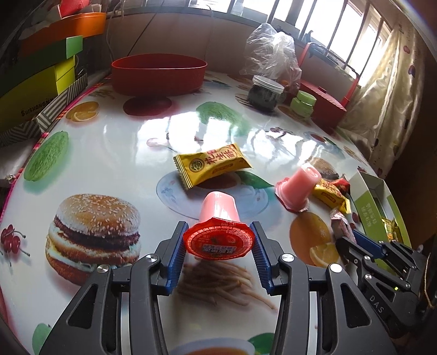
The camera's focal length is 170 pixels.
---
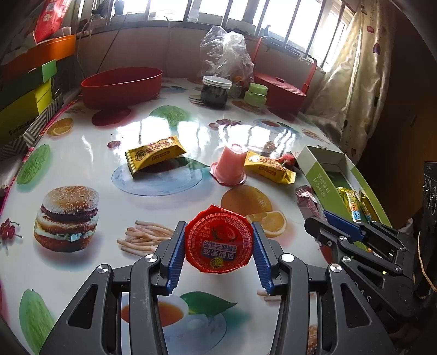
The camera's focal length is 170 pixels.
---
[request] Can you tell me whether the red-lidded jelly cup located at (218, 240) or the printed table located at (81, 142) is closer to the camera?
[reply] The red-lidded jelly cup is in front.
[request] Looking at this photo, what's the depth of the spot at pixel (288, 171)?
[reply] That's 0.231 metres.
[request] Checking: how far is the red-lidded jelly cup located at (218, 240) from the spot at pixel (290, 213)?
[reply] My estimate is 0.129 metres.
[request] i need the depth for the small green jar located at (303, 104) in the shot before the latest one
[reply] 0.337 metres.
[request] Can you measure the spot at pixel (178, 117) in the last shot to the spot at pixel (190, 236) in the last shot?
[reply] That's roughly 0.250 metres.
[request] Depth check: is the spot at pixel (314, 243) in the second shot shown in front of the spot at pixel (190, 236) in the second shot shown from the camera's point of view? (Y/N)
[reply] N
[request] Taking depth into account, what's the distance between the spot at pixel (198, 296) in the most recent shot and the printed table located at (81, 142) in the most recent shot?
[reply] Close to 0.267 metres.
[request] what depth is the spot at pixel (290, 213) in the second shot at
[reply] It's roughly 0.196 metres from the lens.
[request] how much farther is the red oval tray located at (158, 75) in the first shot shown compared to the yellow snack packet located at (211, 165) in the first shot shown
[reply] The red oval tray located at (158, 75) in the first shot shown sits 0.071 metres further back.
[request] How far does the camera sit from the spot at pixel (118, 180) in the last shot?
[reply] I'd say 0.172 metres.
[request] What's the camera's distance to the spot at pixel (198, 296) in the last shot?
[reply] About 0.115 metres.
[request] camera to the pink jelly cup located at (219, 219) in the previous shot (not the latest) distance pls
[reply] 0.093 metres.
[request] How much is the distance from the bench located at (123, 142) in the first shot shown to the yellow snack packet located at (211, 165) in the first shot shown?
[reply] I'd say 0.112 metres.
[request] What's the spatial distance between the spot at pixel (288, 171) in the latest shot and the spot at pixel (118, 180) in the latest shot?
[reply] The distance is about 0.228 metres.
